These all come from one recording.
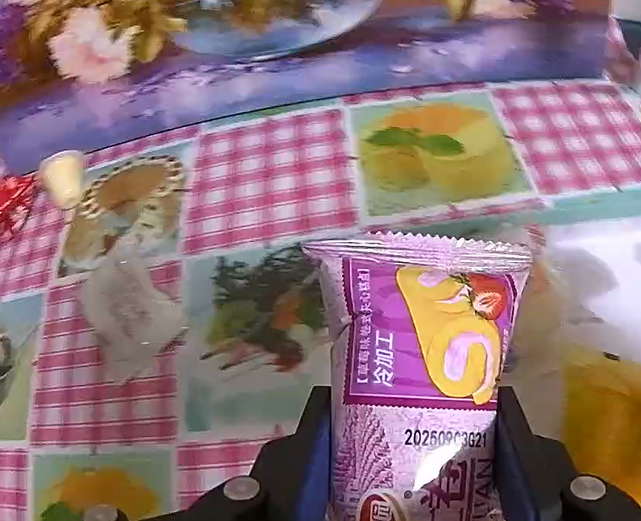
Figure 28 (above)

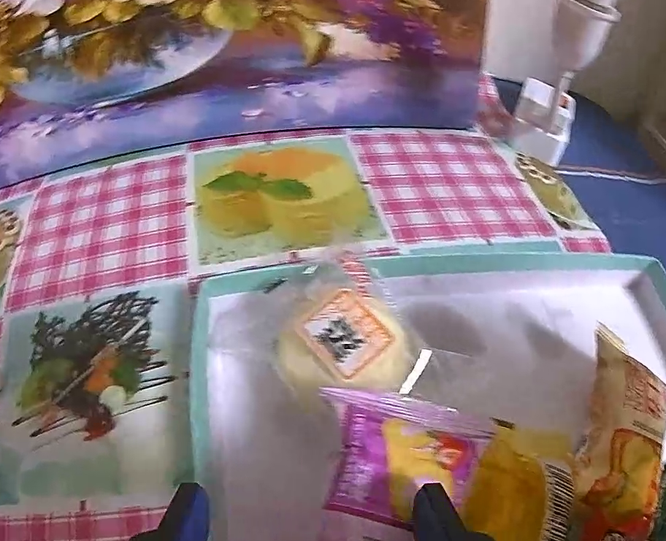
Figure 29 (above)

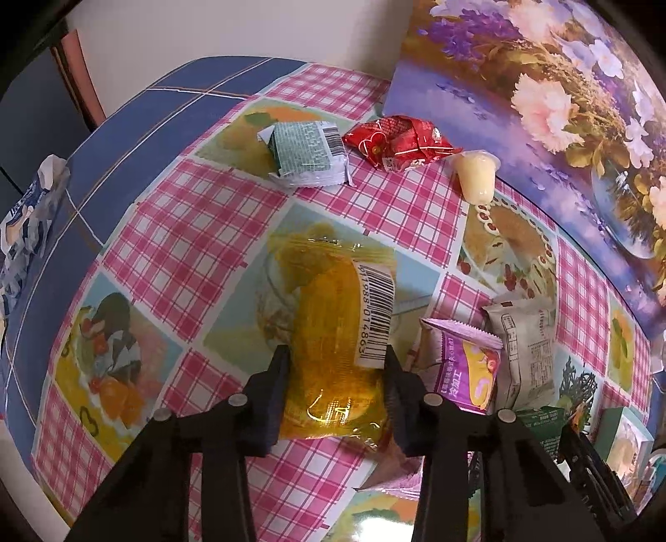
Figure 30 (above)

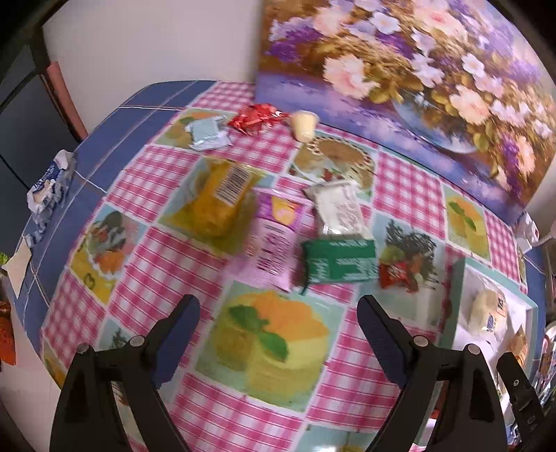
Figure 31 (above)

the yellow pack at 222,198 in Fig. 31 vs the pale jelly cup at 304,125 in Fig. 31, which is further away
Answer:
I think the pale jelly cup.
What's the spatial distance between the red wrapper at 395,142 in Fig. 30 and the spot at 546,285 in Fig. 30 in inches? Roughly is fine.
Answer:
I'd say 7 in.
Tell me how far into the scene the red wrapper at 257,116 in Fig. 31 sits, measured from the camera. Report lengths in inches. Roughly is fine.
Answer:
10 in, roughly.
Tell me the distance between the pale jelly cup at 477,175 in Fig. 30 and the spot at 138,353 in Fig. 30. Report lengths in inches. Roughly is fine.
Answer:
The distance is about 11 in.
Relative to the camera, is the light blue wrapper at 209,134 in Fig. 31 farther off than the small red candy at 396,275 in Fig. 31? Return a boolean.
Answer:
true
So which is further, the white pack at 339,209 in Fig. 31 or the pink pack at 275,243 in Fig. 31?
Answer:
The white pack is farther.
